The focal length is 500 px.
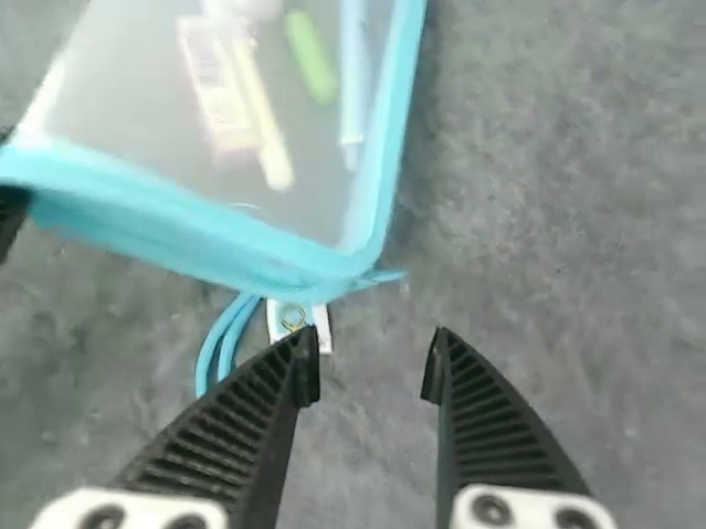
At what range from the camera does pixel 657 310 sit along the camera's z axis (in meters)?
0.259

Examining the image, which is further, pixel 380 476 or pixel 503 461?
pixel 380 476

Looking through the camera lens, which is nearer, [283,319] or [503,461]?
[503,461]

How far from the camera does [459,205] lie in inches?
9.98

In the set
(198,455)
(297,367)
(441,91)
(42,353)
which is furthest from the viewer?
(441,91)

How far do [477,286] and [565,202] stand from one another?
6.5cm

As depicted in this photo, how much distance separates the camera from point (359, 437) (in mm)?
241

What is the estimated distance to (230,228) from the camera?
0.564ft

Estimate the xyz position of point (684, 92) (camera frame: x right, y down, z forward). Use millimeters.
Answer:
(181, -94, 269)

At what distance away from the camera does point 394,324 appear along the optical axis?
24.7 centimetres

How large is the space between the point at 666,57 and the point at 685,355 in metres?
0.161

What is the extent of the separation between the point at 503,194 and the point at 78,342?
0.217 m

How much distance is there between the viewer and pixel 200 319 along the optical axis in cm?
23.9

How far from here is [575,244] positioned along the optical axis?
257 mm

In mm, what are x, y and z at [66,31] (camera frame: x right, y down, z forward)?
(-140, -114, 247)

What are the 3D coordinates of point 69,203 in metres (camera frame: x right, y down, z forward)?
(-0.095, -0.020, 0.170)

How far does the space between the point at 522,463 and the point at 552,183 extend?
20.3cm

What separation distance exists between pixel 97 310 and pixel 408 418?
156 millimetres

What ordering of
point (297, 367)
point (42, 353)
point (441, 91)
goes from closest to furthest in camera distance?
point (297, 367) → point (42, 353) → point (441, 91)

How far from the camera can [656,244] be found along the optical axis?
261 mm

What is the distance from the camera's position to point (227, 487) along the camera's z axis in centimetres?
8.0

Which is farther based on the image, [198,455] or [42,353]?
[42,353]

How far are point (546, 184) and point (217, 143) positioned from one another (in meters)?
0.165
